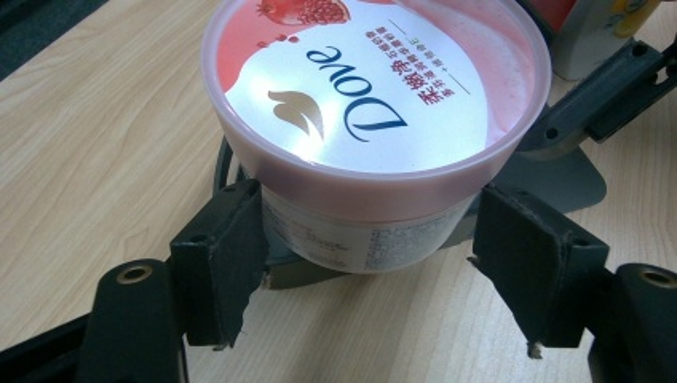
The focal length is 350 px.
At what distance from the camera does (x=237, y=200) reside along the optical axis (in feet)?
0.27

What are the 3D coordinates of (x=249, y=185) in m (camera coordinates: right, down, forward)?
(-0.023, -0.002, 0.089)

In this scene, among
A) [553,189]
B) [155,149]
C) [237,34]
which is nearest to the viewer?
[237,34]

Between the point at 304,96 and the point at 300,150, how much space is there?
0.01 metres

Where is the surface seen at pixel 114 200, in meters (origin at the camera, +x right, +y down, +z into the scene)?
(-0.141, 0.005, 0.216)

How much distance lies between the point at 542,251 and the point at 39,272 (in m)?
0.25

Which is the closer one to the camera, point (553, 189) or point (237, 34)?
point (237, 34)

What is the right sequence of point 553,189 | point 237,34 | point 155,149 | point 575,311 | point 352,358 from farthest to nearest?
point 155,149 > point 553,189 > point 352,358 > point 237,34 > point 575,311

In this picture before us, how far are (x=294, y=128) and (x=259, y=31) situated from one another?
3.3 centimetres

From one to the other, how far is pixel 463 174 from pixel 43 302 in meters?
0.23

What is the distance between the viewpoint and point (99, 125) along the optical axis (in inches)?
9.70

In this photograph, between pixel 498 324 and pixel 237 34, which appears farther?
pixel 498 324

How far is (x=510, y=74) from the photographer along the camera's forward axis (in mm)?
84

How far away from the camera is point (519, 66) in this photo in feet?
0.28

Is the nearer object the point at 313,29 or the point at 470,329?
the point at 313,29

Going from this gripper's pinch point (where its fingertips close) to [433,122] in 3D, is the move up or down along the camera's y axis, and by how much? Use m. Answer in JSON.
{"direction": "up", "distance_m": 0.023}

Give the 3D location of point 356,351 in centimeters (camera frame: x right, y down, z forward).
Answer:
(0.9, 7.8, 16.9)

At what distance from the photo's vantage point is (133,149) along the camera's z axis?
0.23 m

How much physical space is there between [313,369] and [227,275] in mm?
114

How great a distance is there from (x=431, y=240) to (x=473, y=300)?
97 millimetres

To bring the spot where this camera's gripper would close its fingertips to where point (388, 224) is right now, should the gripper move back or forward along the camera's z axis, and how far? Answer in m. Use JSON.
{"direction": "back", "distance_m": 0.029}

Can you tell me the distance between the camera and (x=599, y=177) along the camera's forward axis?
20.9 centimetres

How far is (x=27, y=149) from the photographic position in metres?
0.24

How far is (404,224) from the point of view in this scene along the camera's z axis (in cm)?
8.6

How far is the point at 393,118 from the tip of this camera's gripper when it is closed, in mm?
43

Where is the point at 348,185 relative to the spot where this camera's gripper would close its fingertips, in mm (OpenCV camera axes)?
(-7, -9, -42)

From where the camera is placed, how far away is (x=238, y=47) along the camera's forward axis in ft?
0.29
